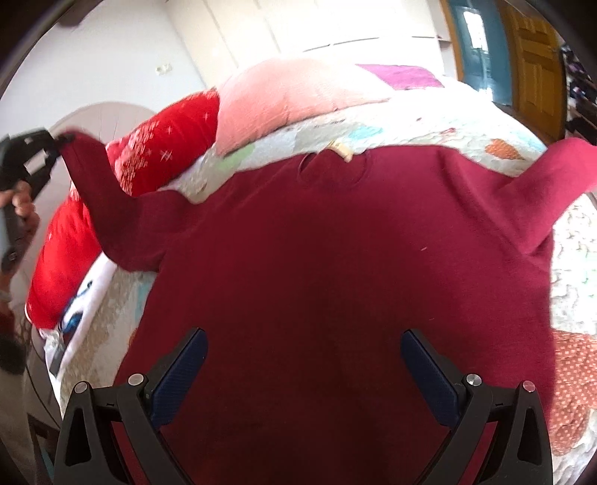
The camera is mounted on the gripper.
camera proximity point (370, 401) vs point (199, 300):
point (370, 401)
depth reading for point (320, 97) (meters):
0.379
point (274, 237) camera depth (meters):
0.199
farther item, point (364, 374) vs point (415, 165):
point (415, 165)
camera range to point (377, 450) (meters):
0.082
